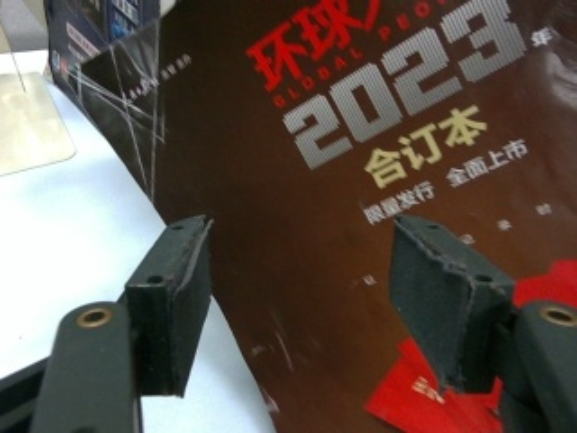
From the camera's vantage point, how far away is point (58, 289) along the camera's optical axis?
0.20 m

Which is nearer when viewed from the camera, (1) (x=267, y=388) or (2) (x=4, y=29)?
(1) (x=267, y=388)

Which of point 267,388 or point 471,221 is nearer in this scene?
point 471,221

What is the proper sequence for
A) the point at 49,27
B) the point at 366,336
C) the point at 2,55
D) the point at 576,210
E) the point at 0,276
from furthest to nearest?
the point at 2,55 → the point at 49,27 → the point at 0,276 → the point at 366,336 → the point at 576,210

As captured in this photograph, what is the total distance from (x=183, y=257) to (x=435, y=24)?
118mm

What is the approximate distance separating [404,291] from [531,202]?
8.7cm

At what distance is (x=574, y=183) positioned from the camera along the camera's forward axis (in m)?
0.15

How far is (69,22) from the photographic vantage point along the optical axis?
0.28 m

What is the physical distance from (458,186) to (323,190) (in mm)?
52

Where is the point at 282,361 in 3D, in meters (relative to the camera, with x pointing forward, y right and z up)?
(0.181, -0.003, -0.067)

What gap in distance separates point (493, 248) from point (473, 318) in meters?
0.10

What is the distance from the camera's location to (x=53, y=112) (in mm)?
304

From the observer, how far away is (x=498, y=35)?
0.14m

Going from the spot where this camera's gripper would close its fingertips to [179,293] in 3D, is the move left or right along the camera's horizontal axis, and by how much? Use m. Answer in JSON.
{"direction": "left", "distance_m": 0.024}

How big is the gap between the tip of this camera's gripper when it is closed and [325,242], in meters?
0.06

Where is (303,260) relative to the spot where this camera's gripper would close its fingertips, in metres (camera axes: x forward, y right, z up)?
(0.058, 0.002, -0.012)

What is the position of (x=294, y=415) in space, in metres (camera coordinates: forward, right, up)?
(0.177, 0.003, -0.090)

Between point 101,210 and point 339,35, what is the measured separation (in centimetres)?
18.3

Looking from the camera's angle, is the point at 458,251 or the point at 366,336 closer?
the point at 458,251

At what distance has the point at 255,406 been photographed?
0.18 m

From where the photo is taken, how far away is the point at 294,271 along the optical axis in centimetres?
17.3

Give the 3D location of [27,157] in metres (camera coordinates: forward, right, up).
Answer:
(0.266, -0.184, 0.041)

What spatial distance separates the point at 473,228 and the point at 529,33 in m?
0.07

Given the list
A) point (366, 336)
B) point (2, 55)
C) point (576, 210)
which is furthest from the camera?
point (2, 55)

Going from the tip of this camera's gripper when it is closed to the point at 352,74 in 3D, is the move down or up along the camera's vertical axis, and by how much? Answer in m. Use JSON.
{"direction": "up", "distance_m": 0.060}

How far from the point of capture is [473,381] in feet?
0.25

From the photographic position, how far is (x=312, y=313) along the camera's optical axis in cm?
17.6
